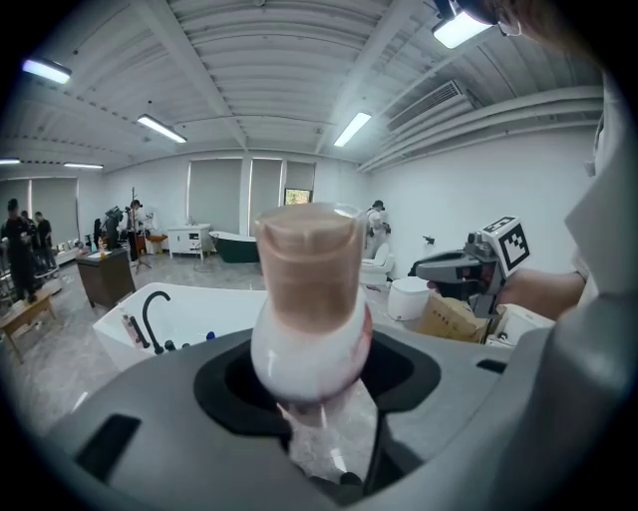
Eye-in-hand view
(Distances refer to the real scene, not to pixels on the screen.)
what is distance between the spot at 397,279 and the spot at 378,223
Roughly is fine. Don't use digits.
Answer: One hundred thirty-five centimetres
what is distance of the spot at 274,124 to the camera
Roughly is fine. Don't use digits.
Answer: Two hundred thirty-two centimetres
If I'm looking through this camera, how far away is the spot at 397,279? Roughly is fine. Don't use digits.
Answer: Two hundred centimetres
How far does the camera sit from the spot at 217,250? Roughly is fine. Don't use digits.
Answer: Two hundred ninety-eight centimetres
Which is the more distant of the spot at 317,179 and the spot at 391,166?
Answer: The spot at 317,179
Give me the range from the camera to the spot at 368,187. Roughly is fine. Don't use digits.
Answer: Four hundred one centimetres
